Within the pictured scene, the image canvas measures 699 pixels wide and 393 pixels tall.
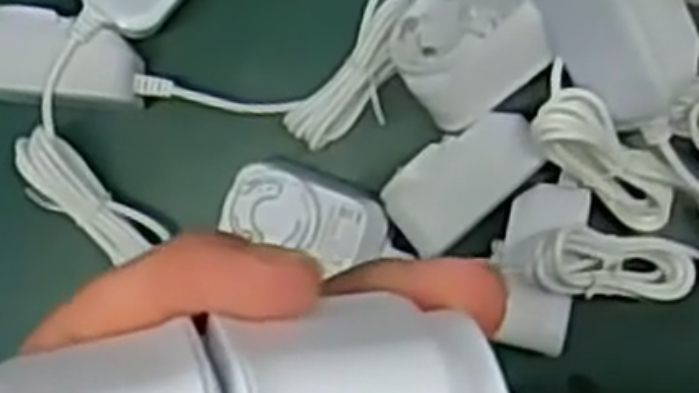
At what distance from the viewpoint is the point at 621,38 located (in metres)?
0.470

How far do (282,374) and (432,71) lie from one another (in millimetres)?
362

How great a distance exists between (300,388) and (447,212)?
1.186 ft

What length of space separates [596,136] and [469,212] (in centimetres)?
5.8

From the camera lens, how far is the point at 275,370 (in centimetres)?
15.8

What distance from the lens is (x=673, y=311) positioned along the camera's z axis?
20.77 inches

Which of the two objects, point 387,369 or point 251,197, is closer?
point 387,369

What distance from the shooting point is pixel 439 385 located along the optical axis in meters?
0.161

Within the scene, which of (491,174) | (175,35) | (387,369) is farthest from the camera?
(175,35)

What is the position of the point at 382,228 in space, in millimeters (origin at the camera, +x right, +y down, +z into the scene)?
(13, 13, 526)

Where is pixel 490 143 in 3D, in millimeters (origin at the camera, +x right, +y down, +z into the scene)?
(55, -21, 509)

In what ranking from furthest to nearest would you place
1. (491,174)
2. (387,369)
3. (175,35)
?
1. (175,35)
2. (491,174)
3. (387,369)

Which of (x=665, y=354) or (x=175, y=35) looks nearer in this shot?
(x=665, y=354)

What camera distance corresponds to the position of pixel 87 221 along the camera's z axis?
0.534 m

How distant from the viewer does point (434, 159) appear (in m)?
0.518

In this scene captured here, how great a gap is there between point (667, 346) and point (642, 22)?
0.135 meters

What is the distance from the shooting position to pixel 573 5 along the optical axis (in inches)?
19.00

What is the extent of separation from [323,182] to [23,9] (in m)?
0.146

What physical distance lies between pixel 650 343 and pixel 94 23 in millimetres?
259

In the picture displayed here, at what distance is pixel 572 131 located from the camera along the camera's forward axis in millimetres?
487

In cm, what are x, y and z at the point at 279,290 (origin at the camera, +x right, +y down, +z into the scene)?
(-1.0, 1.3, 17.4)

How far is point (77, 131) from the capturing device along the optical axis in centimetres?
56.0

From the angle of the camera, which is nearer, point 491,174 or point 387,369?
point 387,369
